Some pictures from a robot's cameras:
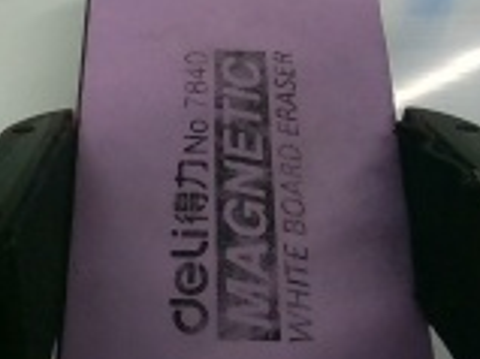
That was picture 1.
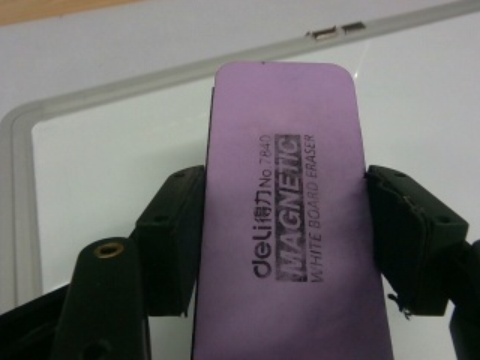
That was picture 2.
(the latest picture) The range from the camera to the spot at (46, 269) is 159 millimetres.
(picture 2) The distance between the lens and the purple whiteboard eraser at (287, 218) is 85 millimetres.
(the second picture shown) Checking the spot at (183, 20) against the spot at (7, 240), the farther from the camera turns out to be the spot at (183, 20).
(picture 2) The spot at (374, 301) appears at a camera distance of 77 millimetres.
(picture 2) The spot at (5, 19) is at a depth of 304 millimetres.
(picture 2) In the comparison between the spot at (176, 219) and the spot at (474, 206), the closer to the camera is the spot at (176, 219).
